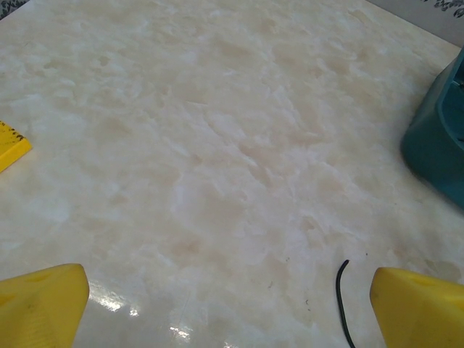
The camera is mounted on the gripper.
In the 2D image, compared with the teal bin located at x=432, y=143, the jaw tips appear lower.
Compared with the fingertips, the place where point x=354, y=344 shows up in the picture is lower.
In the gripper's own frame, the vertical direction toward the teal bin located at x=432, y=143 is down.
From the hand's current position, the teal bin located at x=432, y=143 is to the right.
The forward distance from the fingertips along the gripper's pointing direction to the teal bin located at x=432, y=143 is 0.208 meters.
